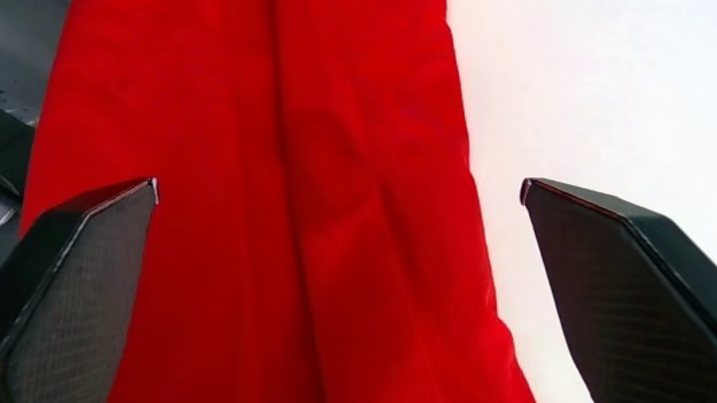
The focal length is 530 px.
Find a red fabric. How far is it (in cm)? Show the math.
Pixel: (255, 58)
Edges: (36, 142), (466, 142)
Size in pixels = 466 − 36 = 430 px
Real size ≈ 15.2 cm
Depth = focal length × real size / size in pixels = 530 × 15.2 / 430 = 18.7 cm
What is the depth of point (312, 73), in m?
0.198
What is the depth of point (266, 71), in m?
0.205
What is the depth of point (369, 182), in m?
0.179
